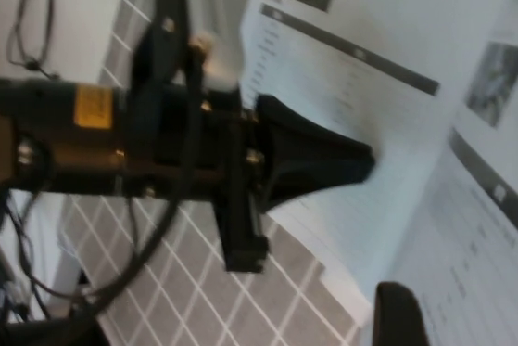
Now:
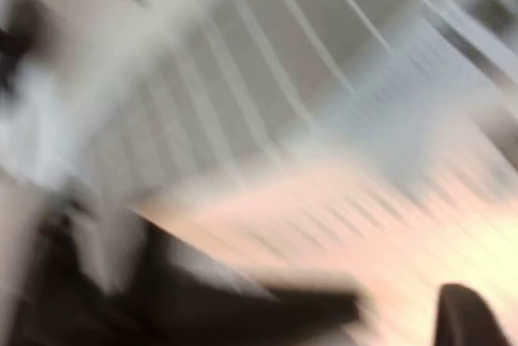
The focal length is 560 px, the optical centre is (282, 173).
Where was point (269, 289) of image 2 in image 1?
moved
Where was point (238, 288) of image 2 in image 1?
moved
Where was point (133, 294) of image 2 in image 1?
moved
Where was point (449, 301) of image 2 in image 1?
on the gripper
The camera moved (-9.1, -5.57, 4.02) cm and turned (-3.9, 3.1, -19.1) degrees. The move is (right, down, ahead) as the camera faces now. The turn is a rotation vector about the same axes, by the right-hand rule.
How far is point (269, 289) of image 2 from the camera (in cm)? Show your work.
Same point in image 1: it moved, so can't triangulate
Depth by eye ≈ 19.9 cm
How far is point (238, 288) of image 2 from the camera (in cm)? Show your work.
Same point in image 1: it moved, so can't triangulate
Depth by eye ≈ 19.9 cm
